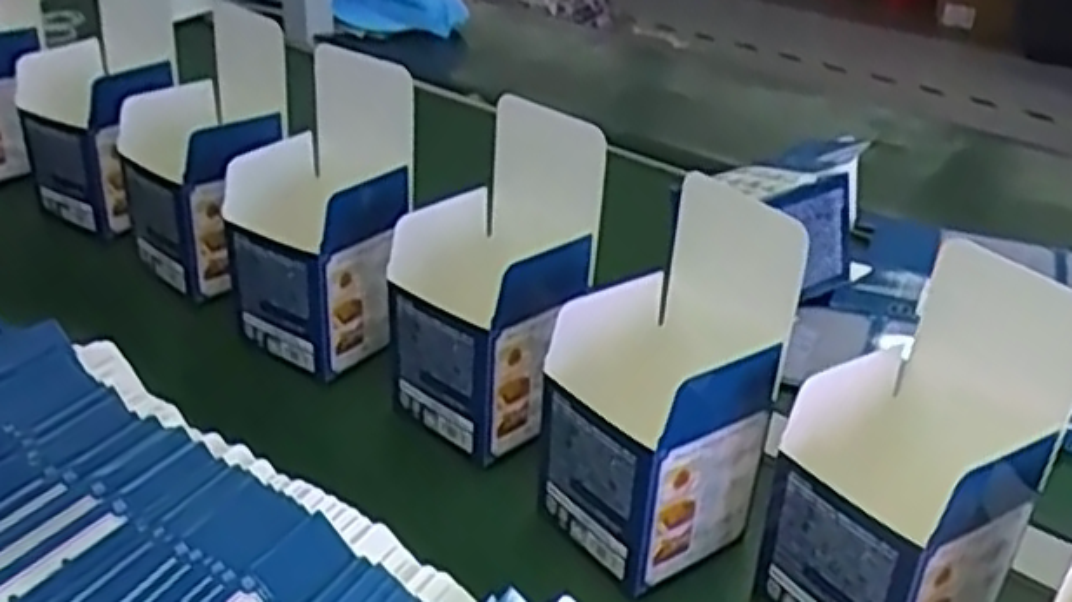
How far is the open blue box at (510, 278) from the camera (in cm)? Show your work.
Endpoints: (546, 107), (430, 431)
Real span ≈ 19.8 cm
Apparent span = √((546 - 430)² + (431 - 107)²) = 344 px
Focal length ≈ 1070 px
Distance from the camera = focal length · real span / apparent span = 1070 · 19.8 / 344 = 61.6 cm
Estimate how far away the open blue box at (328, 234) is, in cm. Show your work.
Endpoints: (343, 47), (288, 363)
Real span ≈ 20.5 cm
Apparent span = √((343 - 288)² + (363 - 47)²) = 321 px
Distance from the camera = focal length · real span / apparent span = 1070 · 20.5 / 321 = 68.3 cm
